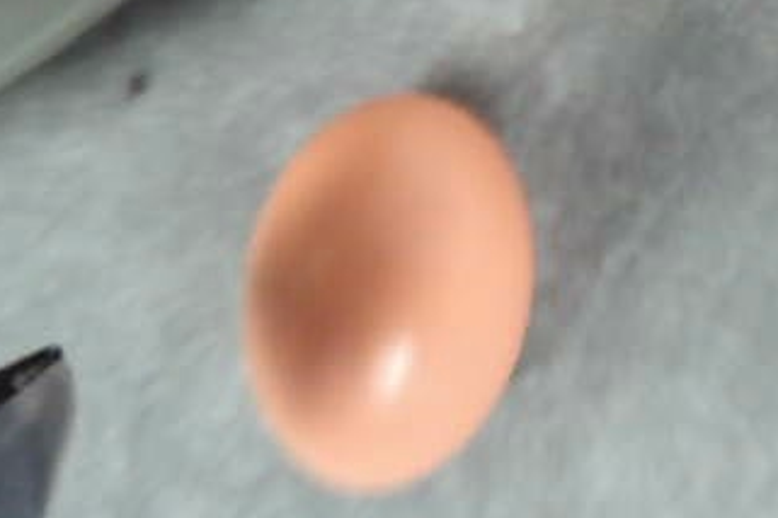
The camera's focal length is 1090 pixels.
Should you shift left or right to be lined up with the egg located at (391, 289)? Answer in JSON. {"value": "left"}
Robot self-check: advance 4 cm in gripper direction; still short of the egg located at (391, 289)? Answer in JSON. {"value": false}
